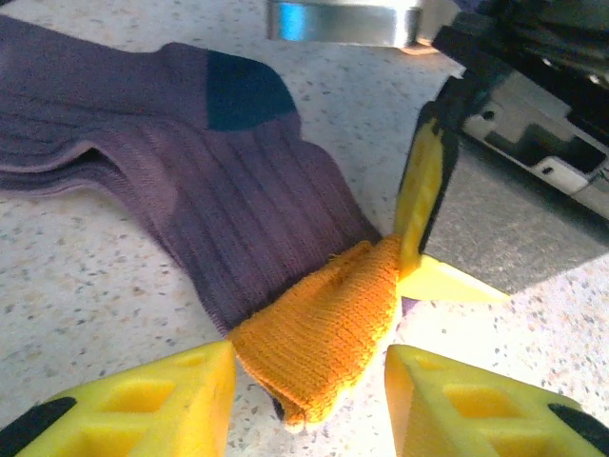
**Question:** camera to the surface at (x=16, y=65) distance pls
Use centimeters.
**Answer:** 16.8

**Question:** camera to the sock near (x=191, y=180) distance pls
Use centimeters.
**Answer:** 16.4

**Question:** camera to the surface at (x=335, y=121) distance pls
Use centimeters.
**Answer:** 19.3

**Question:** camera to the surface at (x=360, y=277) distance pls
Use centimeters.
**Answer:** 13.7

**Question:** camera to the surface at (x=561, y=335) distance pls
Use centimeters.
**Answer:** 17.8

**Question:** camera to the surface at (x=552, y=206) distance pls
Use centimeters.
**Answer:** 10.3

